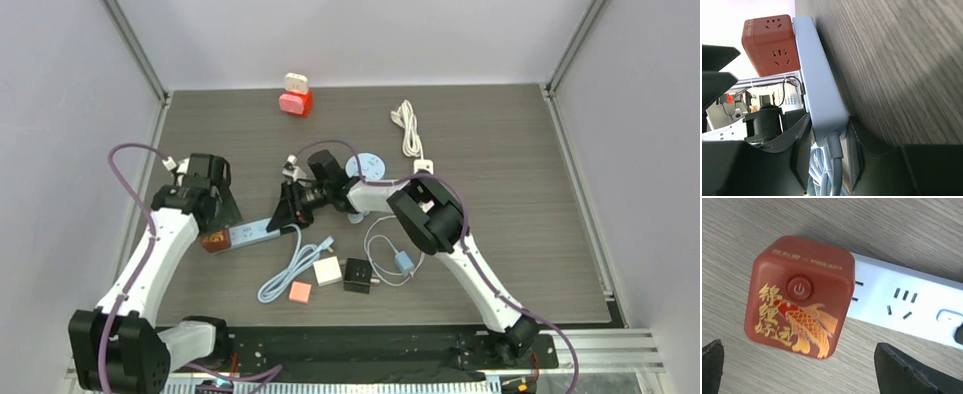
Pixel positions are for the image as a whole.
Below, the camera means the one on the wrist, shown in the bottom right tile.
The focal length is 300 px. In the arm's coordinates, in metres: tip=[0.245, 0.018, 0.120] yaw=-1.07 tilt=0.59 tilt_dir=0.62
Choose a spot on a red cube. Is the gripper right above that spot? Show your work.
Red cube: pixel (801, 297)
Spot straight below the gripper: (804, 335)
Error right in the image ≈ -0.001 m
Error up in the image ≈ 0.022 m
Image right, in the arm's axes = (cos(yaw), sin(yaw)) = (cos(-1.07), sin(-1.07)) = (0.480, -0.877)
Image up, in the arm's axes = (-sin(yaw), cos(yaw)) = (0.877, 0.480)
Move = error right · image right + error up · image up = -0.001 · (0.480, -0.877) + 0.022 · (0.877, 0.480) = (0.019, 0.011) m
Goal = tip + move = (0.245, 0.018) + (0.019, 0.011) = (0.264, 0.029) m
Distance to move = √(0.019² + 0.011²) = 0.022 m
Lined up (within 0.02 m)? 0.022 ≥ 0.02, so no
